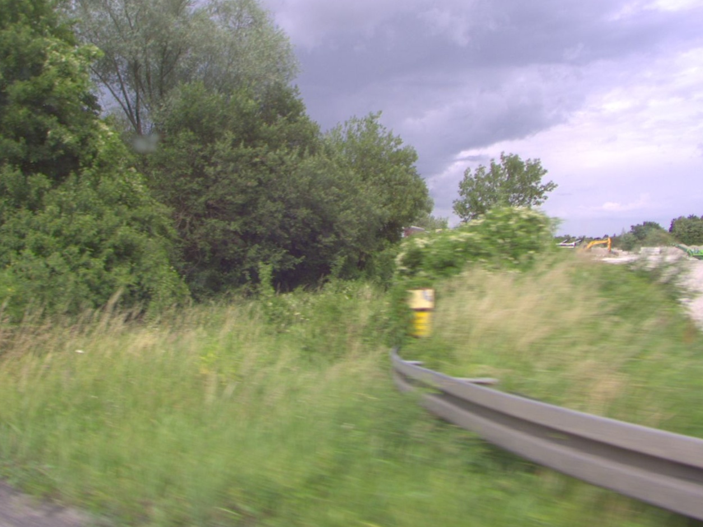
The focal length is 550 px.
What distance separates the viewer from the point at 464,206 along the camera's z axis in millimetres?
44102

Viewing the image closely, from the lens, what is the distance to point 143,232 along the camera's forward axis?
12573 mm

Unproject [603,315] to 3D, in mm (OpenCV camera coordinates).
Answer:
(2550, 502, 6036)

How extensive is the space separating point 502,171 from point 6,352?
4175cm

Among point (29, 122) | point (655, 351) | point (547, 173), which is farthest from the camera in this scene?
point (547, 173)

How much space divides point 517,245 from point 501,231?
33 centimetres

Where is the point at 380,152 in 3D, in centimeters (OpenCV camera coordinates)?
(157, -601, 3120)

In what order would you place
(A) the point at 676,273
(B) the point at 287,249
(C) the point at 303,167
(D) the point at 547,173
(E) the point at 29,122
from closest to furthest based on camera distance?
(A) the point at 676,273, (E) the point at 29,122, (C) the point at 303,167, (B) the point at 287,249, (D) the point at 547,173

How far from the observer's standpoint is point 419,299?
6847mm

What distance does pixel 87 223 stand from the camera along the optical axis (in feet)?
35.3

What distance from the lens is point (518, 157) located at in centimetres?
4454

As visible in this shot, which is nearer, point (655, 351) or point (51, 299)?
point (655, 351)

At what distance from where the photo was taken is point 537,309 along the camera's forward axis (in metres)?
5.70

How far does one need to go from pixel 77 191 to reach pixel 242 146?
21.0ft

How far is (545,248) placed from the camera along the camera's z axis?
9399 millimetres

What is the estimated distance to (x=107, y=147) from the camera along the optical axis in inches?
486

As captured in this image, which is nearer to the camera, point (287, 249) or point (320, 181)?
point (320, 181)

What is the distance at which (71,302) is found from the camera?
9312 millimetres

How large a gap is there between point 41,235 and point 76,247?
0.69 metres

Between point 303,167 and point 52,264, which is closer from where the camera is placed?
point 52,264

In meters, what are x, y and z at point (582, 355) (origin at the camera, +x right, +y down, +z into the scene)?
(1.78, 0.69, 4.59)

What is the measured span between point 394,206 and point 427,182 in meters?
4.09

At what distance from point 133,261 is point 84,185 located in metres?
1.99
